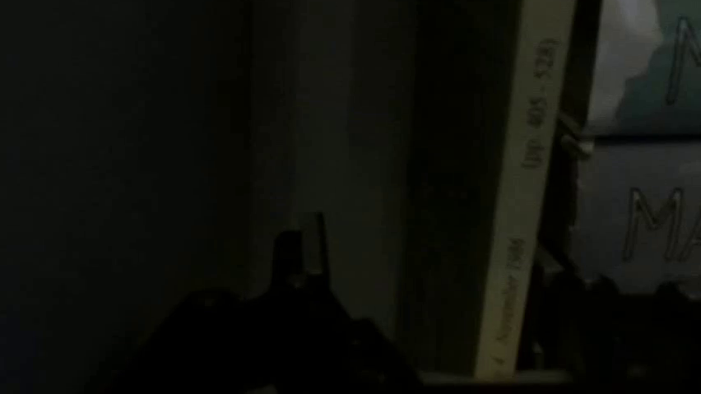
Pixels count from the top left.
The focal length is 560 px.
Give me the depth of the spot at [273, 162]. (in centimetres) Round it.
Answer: 31
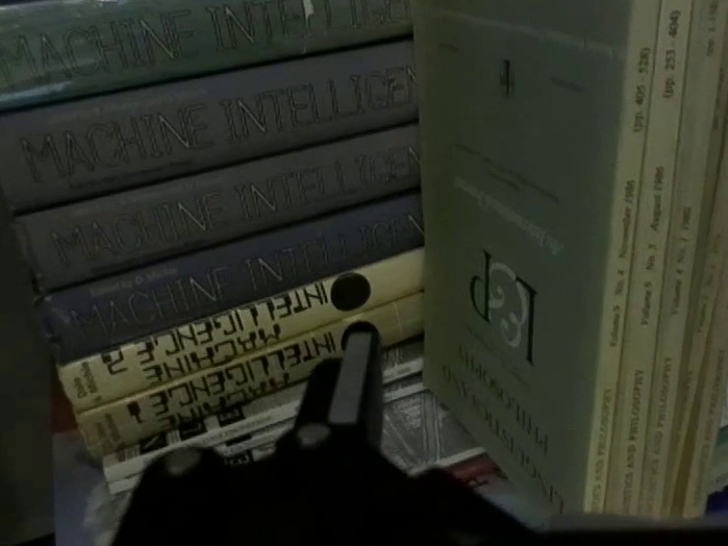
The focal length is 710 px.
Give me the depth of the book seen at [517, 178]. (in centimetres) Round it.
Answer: 29
